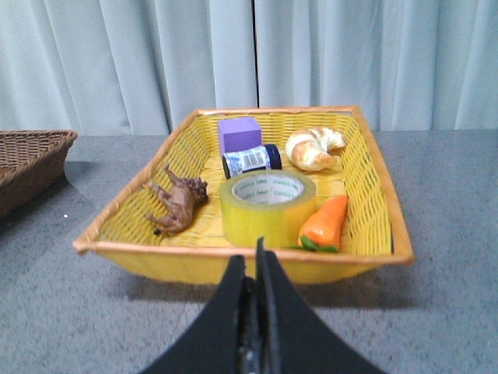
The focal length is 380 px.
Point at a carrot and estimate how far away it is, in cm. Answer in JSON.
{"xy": [322, 229], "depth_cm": 36.9}
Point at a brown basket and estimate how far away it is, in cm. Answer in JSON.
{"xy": [19, 177], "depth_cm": 51.1}
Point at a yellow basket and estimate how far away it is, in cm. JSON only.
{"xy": [194, 256], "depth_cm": 33.3}
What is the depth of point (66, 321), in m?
0.352
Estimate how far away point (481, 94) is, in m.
0.706
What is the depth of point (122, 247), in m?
0.336
